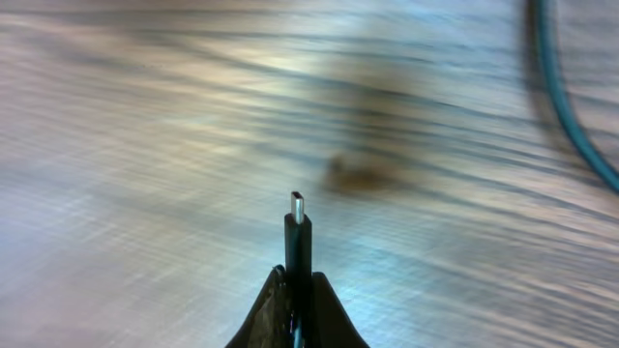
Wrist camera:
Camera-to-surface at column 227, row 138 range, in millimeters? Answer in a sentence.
The surface at column 227, row 138 sits 128 millimetres from the camera.

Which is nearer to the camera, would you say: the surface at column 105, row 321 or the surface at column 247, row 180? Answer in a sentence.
Of the surface at column 247, row 180 and the surface at column 105, row 321, the one nearer the lens is the surface at column 247, row 180.

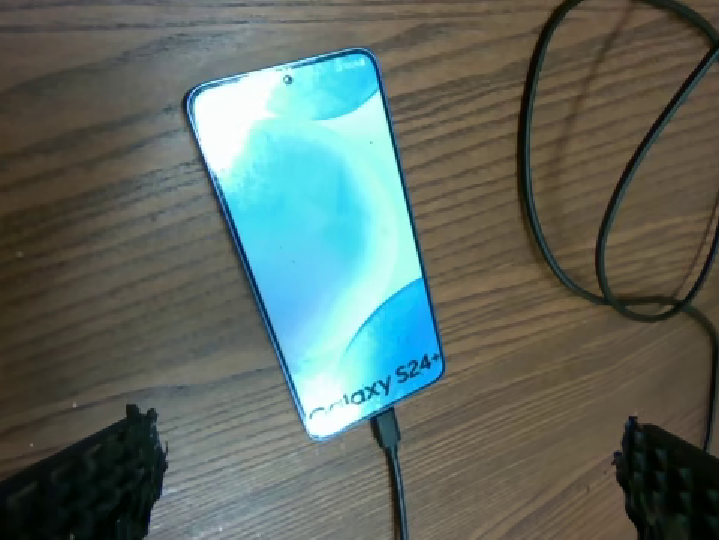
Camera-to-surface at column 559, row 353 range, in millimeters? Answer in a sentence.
The surface at column 559, row 353 sits 289 millimetres from the camera.

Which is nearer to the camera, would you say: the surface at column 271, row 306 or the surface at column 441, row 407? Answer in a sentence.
Of the surface at column 441, row 407 and the surface at column 271, row 306, the one nearer the lens is the surface at column 271, row 306.

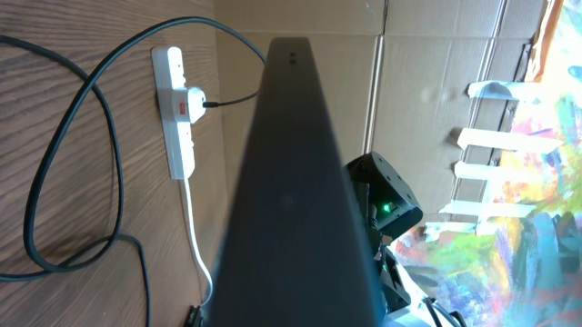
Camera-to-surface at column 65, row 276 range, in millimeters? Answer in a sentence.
The surface at column 65, row 276 sits 256 millimetres from the camera.

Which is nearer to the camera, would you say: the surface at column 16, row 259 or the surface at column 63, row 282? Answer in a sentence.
Of the surface at column 63, row 282 and the surface at column 16, row 259, the one nearer the lens is the surface at column 16, row 259.

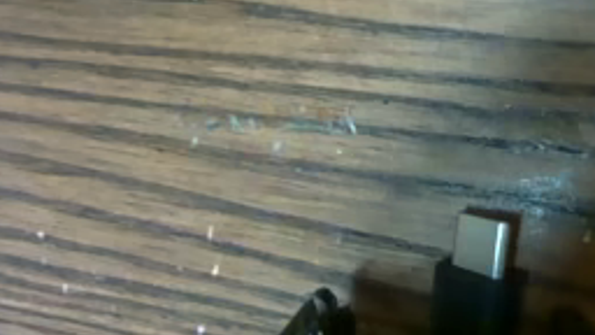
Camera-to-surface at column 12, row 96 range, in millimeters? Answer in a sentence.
The surface at column 12, row 96 sits 137 millimetres from the camera.

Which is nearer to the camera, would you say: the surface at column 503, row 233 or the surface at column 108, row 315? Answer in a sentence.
Of the surface at column 108, row 315 and the surface at column 503, row 233, the one nearer the lens is the surface at column 503, row 233.

